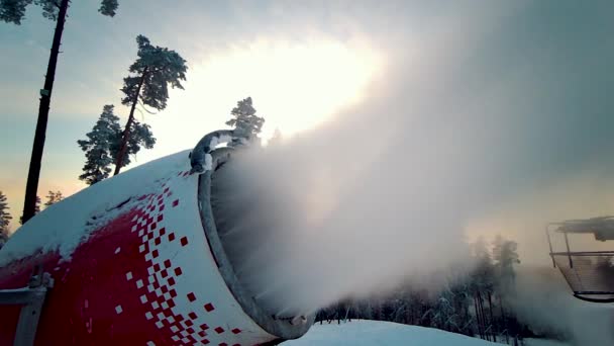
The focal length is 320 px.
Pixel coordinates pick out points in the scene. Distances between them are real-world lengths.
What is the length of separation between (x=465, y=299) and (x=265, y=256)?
82.0 m

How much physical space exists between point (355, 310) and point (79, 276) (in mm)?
64681

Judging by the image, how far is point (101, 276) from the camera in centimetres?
241

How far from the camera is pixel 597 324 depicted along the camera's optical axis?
218 ft

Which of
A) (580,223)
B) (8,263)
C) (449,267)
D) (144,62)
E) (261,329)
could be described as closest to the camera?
(261,329)

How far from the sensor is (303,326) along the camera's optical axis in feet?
8.61

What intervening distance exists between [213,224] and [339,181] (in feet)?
4.49

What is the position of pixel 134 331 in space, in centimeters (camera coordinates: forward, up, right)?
(226, -111, -121)

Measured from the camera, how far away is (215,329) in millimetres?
2100

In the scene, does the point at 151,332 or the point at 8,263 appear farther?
the point at 8,263

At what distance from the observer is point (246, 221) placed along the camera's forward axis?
2.83m

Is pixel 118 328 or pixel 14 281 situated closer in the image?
pixel 118 328

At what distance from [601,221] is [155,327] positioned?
14.5 metres

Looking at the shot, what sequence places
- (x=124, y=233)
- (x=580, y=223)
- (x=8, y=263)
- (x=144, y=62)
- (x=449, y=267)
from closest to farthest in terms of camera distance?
1. (x=124, y=233)
2. (x=8, y=263)
3. (x=580, y=223)
4. (x=144, y=62)
5. (x=449, y=267)

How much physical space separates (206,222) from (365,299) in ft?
216

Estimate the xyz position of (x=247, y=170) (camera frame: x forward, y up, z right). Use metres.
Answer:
(2.89, 0.02, -0.53)

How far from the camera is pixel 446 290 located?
6588 centimetres

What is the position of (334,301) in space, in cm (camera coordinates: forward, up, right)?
(325, -130, 28)

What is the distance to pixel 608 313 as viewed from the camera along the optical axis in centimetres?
5669

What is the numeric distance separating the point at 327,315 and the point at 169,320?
48.3 meters

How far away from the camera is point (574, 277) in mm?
10867

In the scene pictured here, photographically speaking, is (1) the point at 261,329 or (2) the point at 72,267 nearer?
(1) the point at 261,329

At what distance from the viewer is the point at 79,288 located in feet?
8.15
